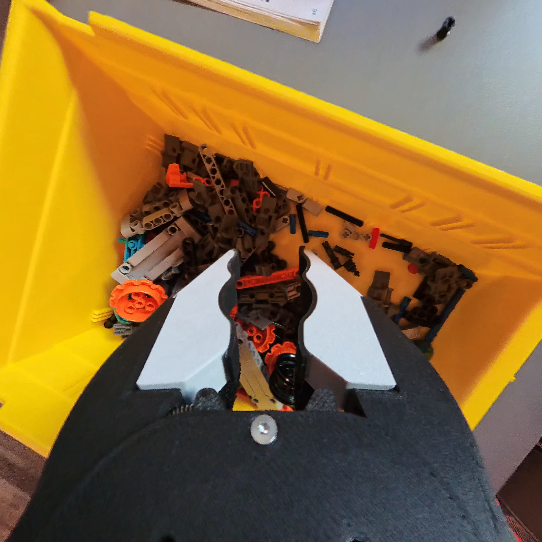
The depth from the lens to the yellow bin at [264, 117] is 0.10 m.
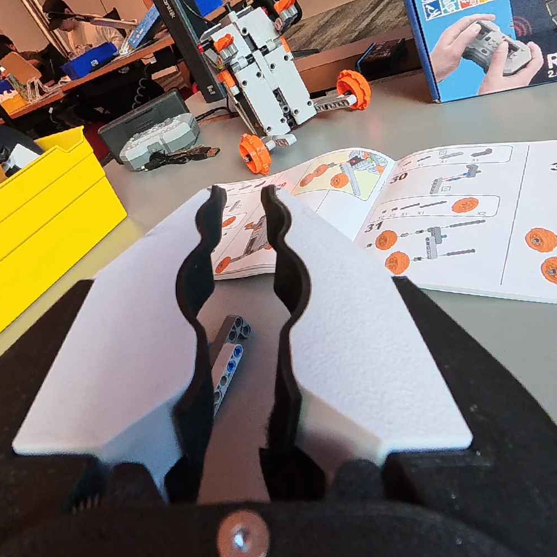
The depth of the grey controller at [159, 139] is 0.54 m.
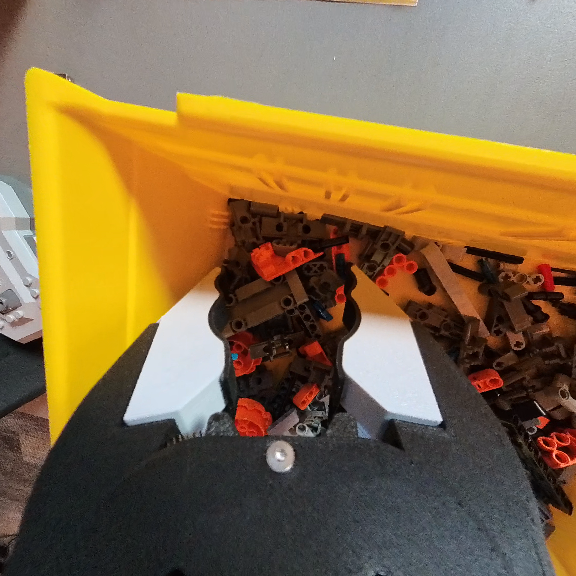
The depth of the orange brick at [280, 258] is 0.13 m.
